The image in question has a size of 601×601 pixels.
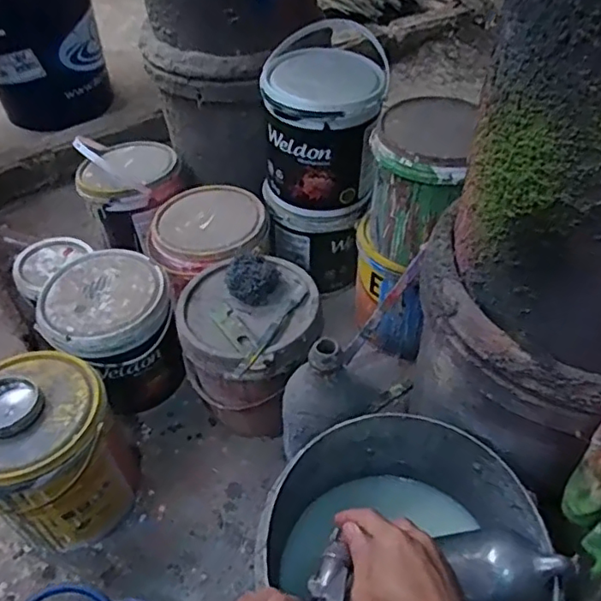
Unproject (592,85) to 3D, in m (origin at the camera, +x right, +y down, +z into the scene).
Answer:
(0.166, -0.122, 0.327)

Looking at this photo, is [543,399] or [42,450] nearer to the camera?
[543,399]

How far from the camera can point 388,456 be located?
64.7 cm

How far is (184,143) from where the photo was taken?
102.8cm

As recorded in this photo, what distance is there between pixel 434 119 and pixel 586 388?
0.415m

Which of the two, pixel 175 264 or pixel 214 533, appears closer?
pixel 214 533

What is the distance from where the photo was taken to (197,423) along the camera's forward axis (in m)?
0.900

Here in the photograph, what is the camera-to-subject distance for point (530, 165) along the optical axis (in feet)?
1.292

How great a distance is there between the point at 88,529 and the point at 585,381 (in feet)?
2.051

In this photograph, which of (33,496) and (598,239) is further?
(33,496)

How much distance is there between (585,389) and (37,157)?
4.141 ft

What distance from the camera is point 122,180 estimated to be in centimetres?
100.6

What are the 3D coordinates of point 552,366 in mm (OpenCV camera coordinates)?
(208, 55, 475)

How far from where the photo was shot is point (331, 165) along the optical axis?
846 mm

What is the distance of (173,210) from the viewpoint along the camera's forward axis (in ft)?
3.092

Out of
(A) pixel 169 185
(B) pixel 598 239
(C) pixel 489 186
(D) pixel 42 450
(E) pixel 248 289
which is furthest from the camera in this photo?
(A) pixel 169 185

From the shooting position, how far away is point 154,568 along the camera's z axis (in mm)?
753

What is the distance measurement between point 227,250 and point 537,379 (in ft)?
1.654

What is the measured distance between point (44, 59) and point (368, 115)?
942mm

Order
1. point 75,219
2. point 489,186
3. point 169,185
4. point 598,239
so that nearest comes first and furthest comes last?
1. point 598,239
2. point 489,186
3. point 169,185
4. point 75,219

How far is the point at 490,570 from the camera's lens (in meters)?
0.481

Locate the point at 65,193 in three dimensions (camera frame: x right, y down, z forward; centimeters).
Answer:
(-54.1, -24.5, 133.4)

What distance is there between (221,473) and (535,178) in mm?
618
